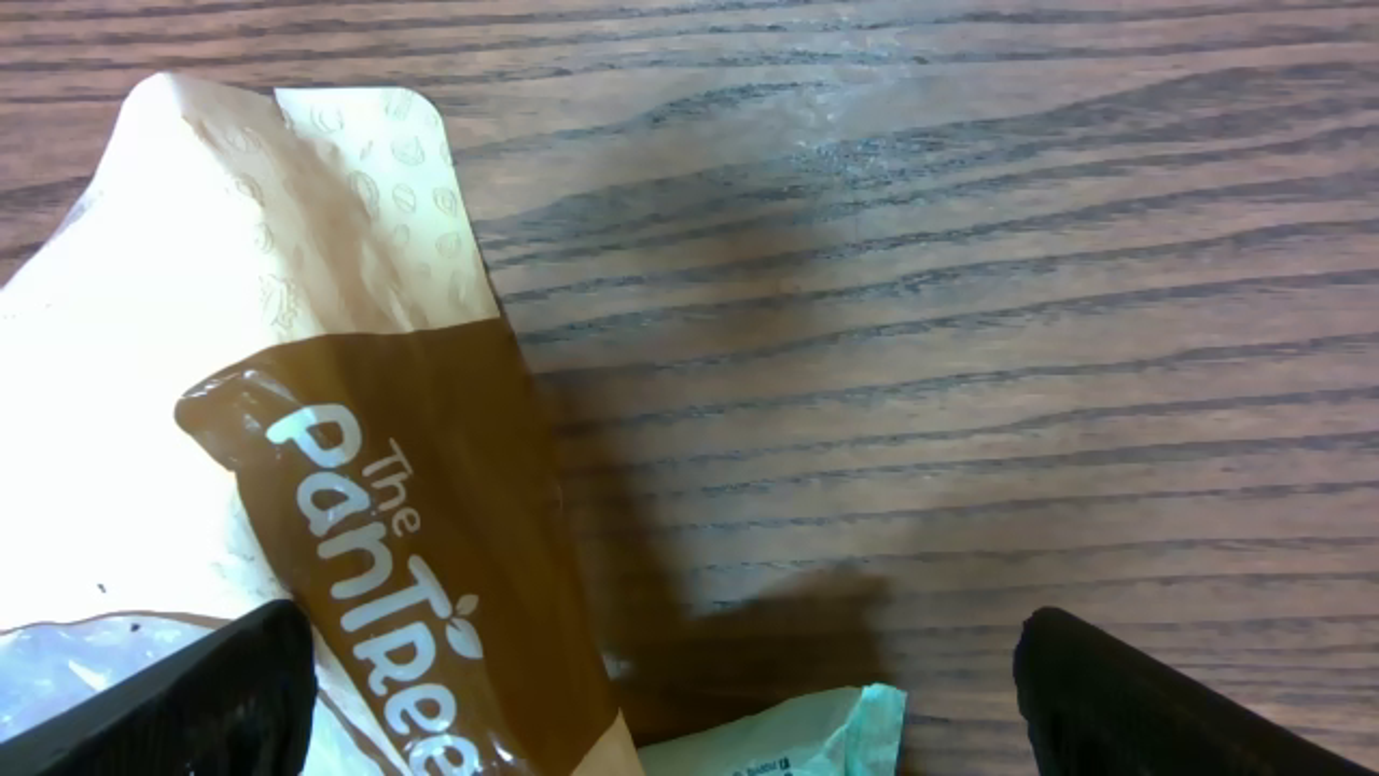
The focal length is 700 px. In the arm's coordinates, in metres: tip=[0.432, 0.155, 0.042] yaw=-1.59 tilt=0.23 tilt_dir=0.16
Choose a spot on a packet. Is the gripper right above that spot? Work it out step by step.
Packet: pixel (274, 440)
Going straight down, the gripper lands at: (694, 511)
Gap right in the image ~ -0.052 m
Gap up in the image ~ 0.028 m
Image right, in the arm's axes = (cos(yaw), sin(yaw)) = (cos(-1.59), sin(-1.59)) = (-0.019, -1.000)
Image up, in the arm's axes = (-sin(yaw), cos(yaw)) = (1.000, -0.019)
Move = gap right * image right + gap up * image up = -0.052 * (-0.019, -1.000) + 0.028 * (1.000, -0.019) = (0.029, 0.051) m
Goal = tip + move = (0.432, 0.155) + (0.029, 0.051) = (0.461, 0.206) m
Length of the move = sqrt(0.029**2 + 0.051**2) = 0.059 m
Lined up (within 0.02 m)? 0.059 >= 0.02, so no
